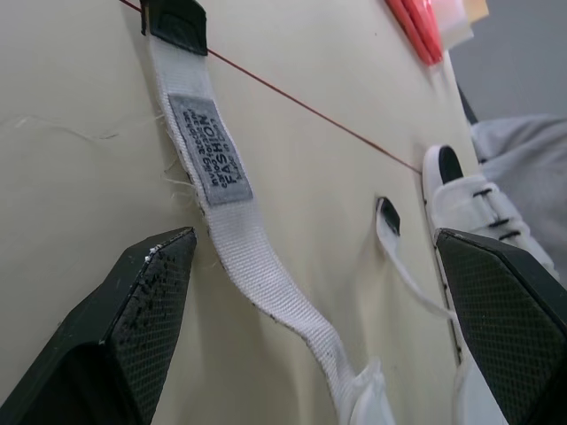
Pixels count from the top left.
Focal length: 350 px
Measure how far the grey label at (213,150) and point (486,308) are from each other. Roughly is fine.
Answer:
9 cm
Is point (252,59) less than 20 cm from the camera?
Answer:
yes
the camera and the grey label at (213,150) more than 8 cm apart?
Answer:
yes
